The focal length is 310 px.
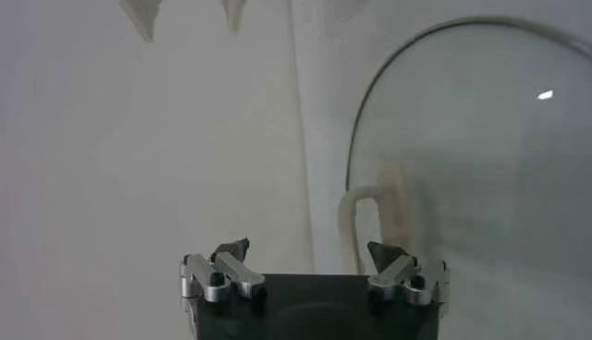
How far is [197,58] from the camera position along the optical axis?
501 mm

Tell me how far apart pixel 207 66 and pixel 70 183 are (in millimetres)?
283

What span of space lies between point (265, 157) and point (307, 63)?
0.563 feet

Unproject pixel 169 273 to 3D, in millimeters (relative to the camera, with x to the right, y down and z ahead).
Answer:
(-212, 171, 503)

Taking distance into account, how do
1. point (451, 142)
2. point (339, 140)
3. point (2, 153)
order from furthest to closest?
point (2, 153)
point (339, 140)
point (451, 142)

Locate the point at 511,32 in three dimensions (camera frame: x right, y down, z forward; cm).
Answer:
(10.7, -6.9, 15.1)

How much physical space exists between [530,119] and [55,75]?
58.9cm

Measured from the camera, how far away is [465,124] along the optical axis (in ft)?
0.607

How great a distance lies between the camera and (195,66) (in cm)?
50.1

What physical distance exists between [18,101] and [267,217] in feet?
1.372

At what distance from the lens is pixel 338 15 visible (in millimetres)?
332

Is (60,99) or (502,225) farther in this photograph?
(60,99)

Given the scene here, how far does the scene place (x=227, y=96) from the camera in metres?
0.513

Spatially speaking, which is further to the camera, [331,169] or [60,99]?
[60,99]

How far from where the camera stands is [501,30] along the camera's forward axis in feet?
0.509

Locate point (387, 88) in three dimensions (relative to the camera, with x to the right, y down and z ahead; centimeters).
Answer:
(7.7, -7.1, 26.0)

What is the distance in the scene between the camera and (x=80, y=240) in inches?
18.68

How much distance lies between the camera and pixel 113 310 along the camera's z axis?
0.487 metres

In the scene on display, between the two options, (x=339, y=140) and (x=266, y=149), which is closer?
(x=339, y=140)

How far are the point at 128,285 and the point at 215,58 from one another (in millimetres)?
400

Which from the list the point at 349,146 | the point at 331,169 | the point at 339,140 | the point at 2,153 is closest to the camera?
the point at 349,146

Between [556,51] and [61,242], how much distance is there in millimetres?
610

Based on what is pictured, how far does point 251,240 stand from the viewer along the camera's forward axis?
529mm
